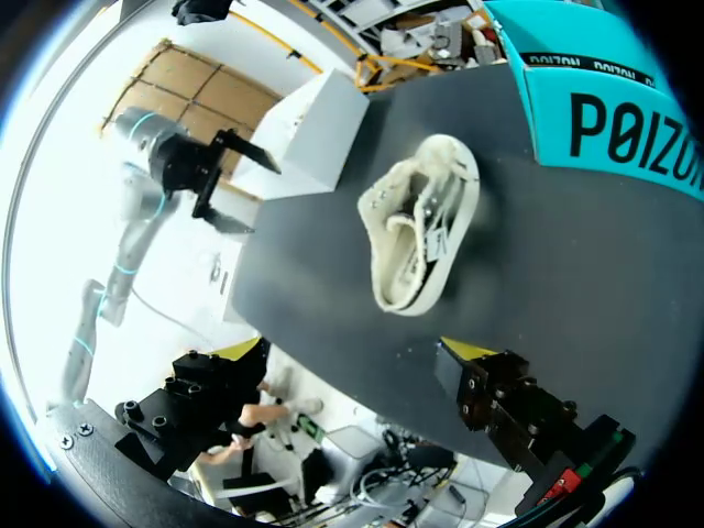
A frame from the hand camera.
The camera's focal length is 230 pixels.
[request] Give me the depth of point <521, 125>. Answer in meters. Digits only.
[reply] 0.240
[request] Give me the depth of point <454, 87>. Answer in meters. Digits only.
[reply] 0.342
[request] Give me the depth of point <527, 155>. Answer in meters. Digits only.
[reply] 0.232
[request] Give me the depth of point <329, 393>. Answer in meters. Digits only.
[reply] 1.236
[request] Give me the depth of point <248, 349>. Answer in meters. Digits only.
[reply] 0.089
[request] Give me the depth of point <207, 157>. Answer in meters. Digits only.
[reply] 0.243
